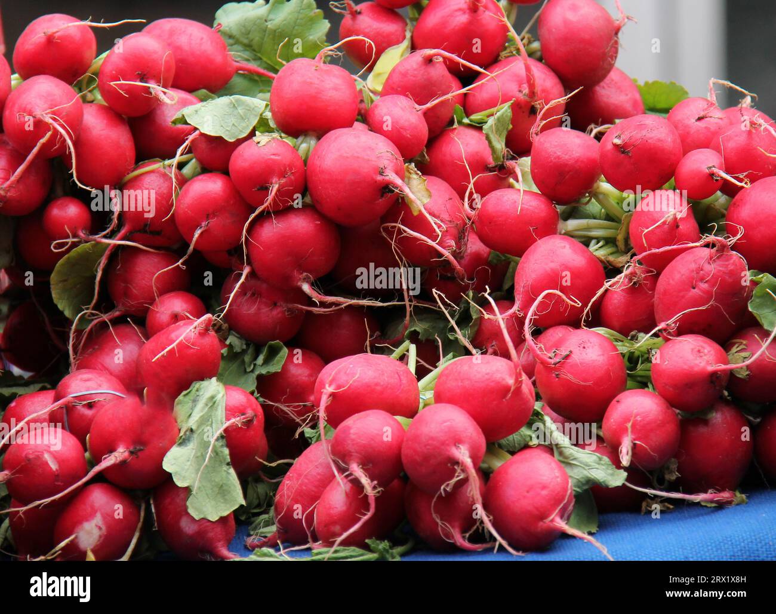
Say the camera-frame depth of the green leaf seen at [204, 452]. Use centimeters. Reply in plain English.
From the lens, the green leaf seen at [204, 452] is about 47.0 centimeters away.
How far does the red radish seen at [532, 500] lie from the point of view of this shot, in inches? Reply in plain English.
Along the camera's viewing axis, the red radish seen at [532, 500] is 17.1 inches out.
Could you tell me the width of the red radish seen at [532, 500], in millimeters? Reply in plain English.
A grasp on the red radish seen at [532, 500] requires a jaw opening of about 31 millimeters.
